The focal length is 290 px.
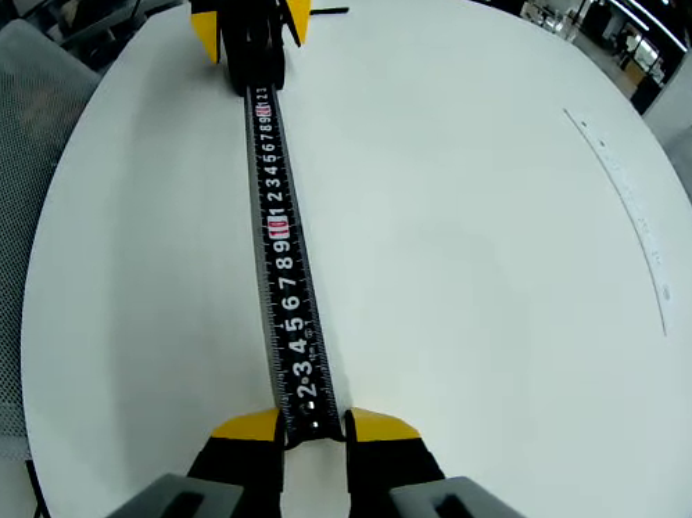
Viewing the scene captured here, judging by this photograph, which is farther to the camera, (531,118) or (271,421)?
(531,118)

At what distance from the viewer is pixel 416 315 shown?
0.145 meters

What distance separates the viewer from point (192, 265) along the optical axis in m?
0.143

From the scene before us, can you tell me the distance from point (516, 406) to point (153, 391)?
197 millimetres

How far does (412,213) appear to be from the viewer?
16.8 centimetres

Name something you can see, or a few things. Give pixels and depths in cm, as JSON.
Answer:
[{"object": "case", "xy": [248, 49], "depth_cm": 16.3}, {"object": "blade", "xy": [280, 265], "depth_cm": 13.3}]

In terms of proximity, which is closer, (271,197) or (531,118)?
(271,197)

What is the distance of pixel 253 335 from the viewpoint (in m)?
0.133

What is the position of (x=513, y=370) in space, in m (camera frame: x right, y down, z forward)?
(0.097, 0.061, 0.138)

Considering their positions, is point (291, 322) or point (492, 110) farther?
point (492, 110)

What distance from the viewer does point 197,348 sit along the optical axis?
0.416ft

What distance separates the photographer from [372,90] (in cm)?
21.4

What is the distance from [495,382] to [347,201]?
0.435 ft

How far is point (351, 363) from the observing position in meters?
0.133

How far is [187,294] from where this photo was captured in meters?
0.137

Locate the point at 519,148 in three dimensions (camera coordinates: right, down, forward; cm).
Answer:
(15.2, -9.6, 20.9)

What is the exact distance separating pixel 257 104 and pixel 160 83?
0.145 meters

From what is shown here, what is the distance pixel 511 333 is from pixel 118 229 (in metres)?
0.250
